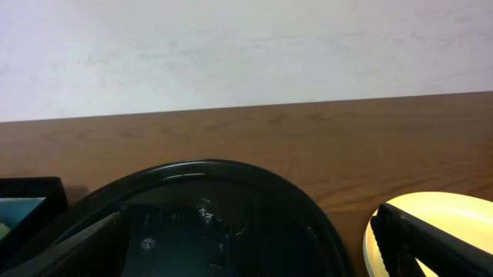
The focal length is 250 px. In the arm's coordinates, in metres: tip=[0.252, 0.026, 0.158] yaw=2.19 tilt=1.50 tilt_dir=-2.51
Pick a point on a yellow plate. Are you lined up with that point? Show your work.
Yellow plate: at (459, 214)
Going straight down, the gripper lands: below the picture
Error right in the picture ≈ 0.221 m
Error up in the picture ≈ 0.133 m
Picture right, in the arm's axes = (cos(yaw), sin(yaw)) = (cos(2.19), sin(2.19)) = (-0.580, 0.814)
Picture up, in the arm's axes = (-sin(yaw), cos(yaw)) = (-0.814, -0.580)
Move = error right · picture right + error up · picture up = 0.221 · (-0.580, 0.814) + 0.133 · (-0.814, -0.580) = (-0.236, 0.103) m
New position = tip + move = (0.252, 0.026) + (-0.236, 0.103) = (0.016, 0.129) m
Distance to move = √((-0.236)² + 0.103²) = 0.257 m
Lined up (within 0.02 m)? 0.257 ≥ 0.02, so no
